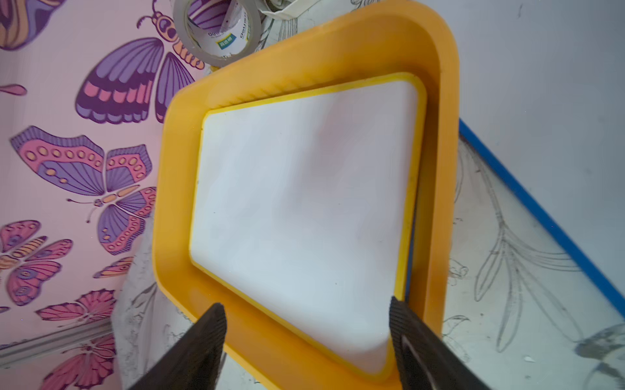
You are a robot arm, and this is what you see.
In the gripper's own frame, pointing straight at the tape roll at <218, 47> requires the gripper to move up.
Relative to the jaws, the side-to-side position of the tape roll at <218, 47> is 13 centimeters left.
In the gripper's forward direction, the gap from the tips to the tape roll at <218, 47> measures 30 centimeters.
